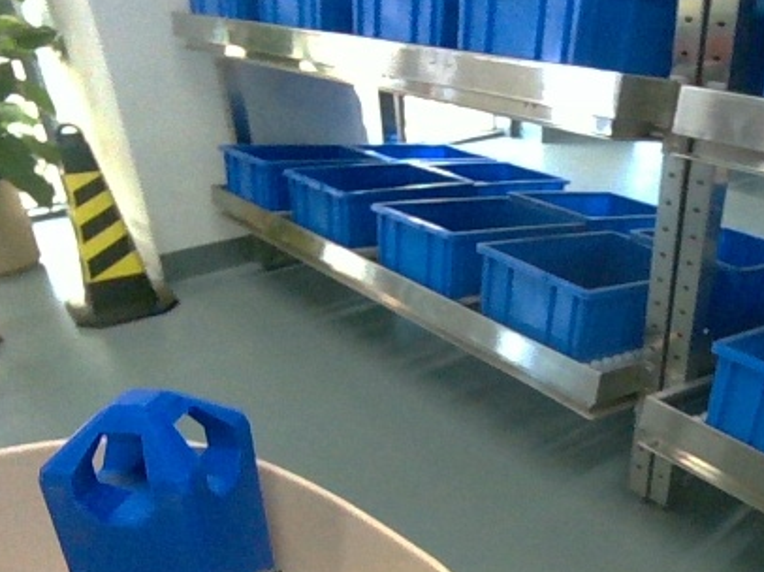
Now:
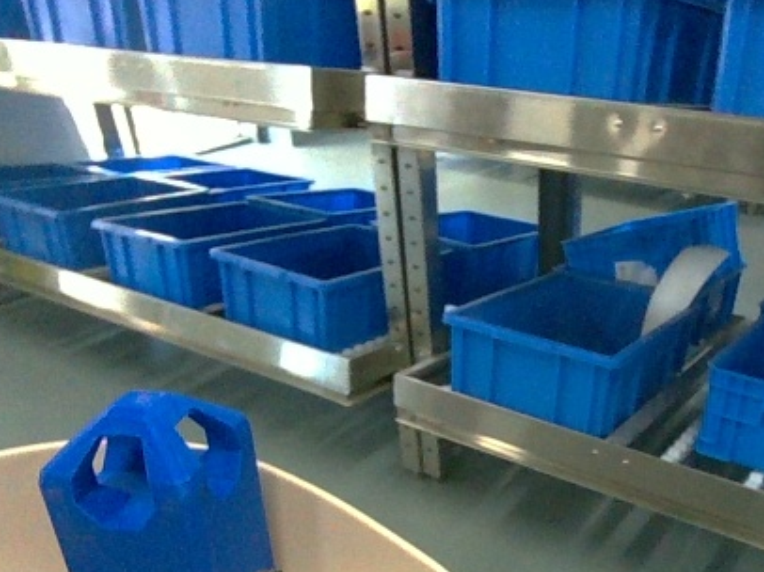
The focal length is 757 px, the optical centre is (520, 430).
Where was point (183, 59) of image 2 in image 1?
[491, 58]
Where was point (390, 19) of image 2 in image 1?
[712, 27]
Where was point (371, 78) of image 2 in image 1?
[686, 89]
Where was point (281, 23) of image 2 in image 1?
[596, 26]
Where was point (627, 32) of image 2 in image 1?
out of view
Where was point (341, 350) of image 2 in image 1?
[590, 361]
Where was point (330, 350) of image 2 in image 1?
[579, 360]
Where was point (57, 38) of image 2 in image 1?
[376, 33]
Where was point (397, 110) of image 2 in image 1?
[709, 124]
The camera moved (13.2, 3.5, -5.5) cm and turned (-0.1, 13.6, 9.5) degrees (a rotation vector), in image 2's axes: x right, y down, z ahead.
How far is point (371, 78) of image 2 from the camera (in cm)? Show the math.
In image 1: (686, 89)
Lens distortion: small
Without the rotation = (686, 89) rotated by (0.1, -13.6, -9.5) degrees = (447, 85)
Parallax in x = 447 - 371 = 76 px
Pixels from centre = 447 - 520 = -73 px
Depth = (focal length * move right - pixels from centre * move ahead) / parallax = (757 * 13.2 - (-73) * (-5.5)) / 76 = (9992.4 - 401.5) / 76 = 9590.9 / 76 = 126.2 cm
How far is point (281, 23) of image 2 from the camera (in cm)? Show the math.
In image 1: (596, 26)
Lens distortion: small
Without the rotation = (596, 26) rotated by (0.1, -13.6, -9.5) degrees = (347, 26)
Parallax in x = 347 - 281 = 66 px
Pixels from centre = 347 - 520 = -173 px
Depth = (focal length * move right - pixels from centre * move ahead) / parallax = (757 * 13.2 - (-173) * (-5.5)) / 66 = (9992.4 - 951.5) / 66 = 9040.9 / 66 = 137.0 cm
